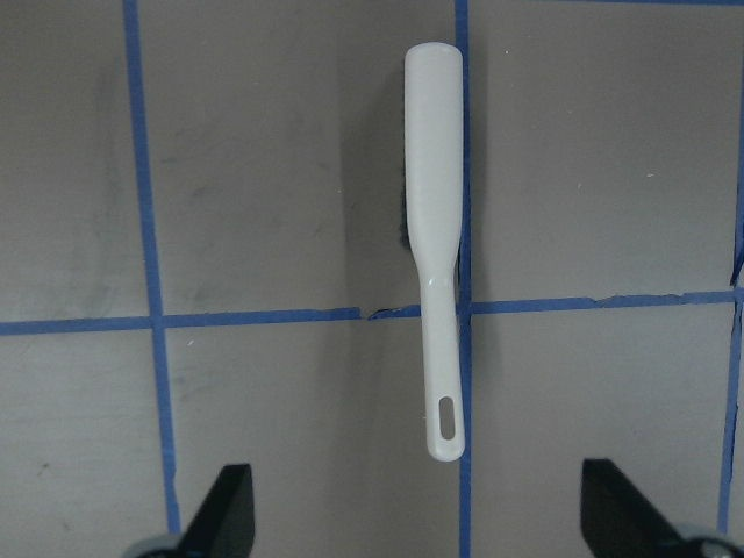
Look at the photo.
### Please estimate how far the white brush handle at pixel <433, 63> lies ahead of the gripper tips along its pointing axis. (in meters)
About 0.210 m.

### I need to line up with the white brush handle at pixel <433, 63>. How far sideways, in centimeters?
2.6 cm to the right.

